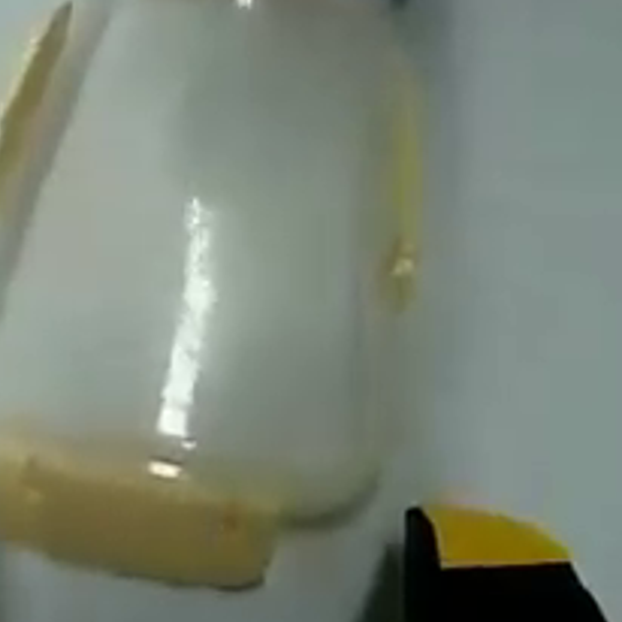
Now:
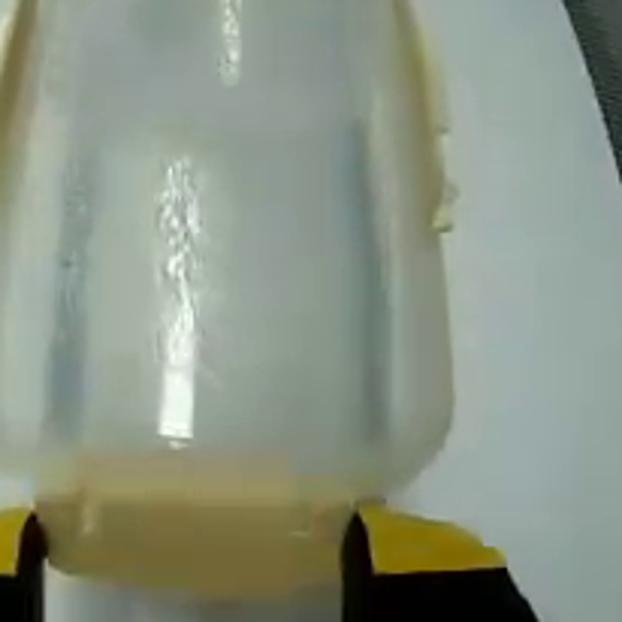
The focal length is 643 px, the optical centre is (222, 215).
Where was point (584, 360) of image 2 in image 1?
[610, 77]
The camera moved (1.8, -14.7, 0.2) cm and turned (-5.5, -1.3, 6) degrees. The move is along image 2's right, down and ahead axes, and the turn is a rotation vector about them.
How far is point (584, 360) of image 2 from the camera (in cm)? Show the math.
Same point in image 1: (610, 77)
Lens distortion: too large to triangulate
Depth: about 20.7 cm
